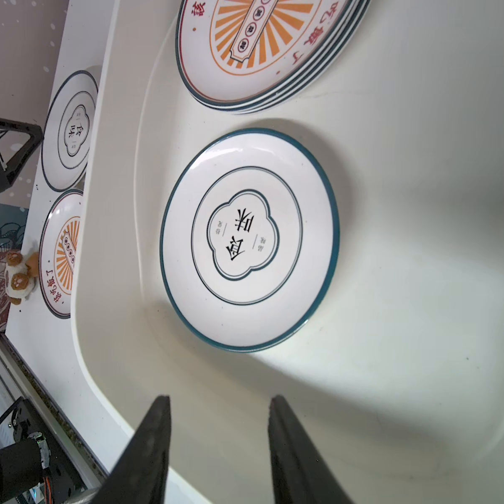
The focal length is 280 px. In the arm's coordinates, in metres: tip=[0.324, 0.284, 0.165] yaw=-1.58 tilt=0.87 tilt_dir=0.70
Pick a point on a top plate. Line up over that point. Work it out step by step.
Top plate: pixel (244, 43)
Where the gripper would land: (334, 346)
Offset right in the image ~ -0.052 m
Offset up in the image ~ 0.243 m
Image right, in the arm's axes = (cos(yaw), sin(yaw)) = (cos(-1.58), sin(-1.58)) = (-0.009, -1.000)
Image up, in the arm's axes = (-sin(yaw), cos(yaw)) = (1.000, -0.009)
Move = offset right * image right + offset up * image up = -0.052 * (-0.009, -1.000) + 0.243 * (1.000, -0.009) = (0.243, 0.050) m
Target = tip + move = (0.324, 0.284) + (0.243, 0.050) = (0.567, 0.334) m
Length of the move = sqrt(0.243**2 + 0.050**2) = 0.248 m
Lined up already (within 0.02 m)? 0.248 >= 0.02, so no
